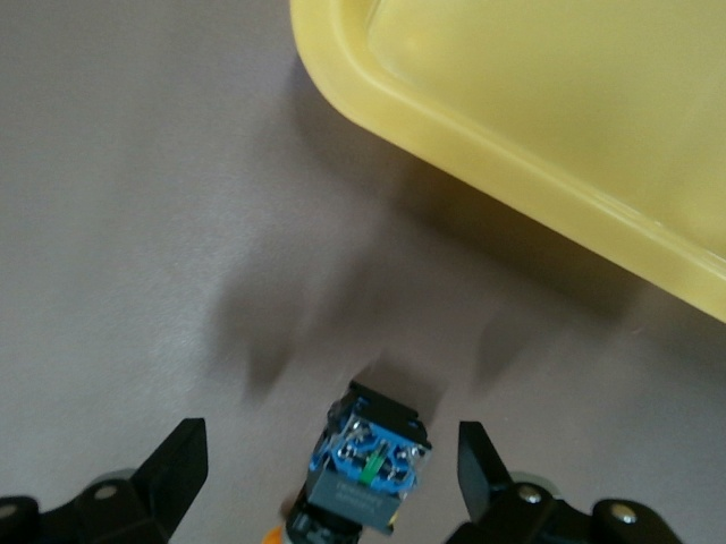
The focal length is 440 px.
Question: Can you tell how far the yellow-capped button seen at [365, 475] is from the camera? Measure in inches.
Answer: That's 6.0 in.

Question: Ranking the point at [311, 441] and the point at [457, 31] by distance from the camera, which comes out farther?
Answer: The point at [311, 441] is the more distant one.

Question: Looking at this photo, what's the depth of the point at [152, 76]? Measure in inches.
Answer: Its depth is about 6.1 in.

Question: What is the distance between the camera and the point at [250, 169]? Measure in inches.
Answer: It's roughly 6.4 in from the lens.

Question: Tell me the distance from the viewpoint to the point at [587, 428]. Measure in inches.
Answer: Somewhere near 7.4 in.

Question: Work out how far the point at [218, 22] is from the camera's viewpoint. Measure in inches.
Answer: Its depth is about 6.0 in.

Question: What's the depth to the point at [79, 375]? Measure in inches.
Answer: Roughly 6.9 in.

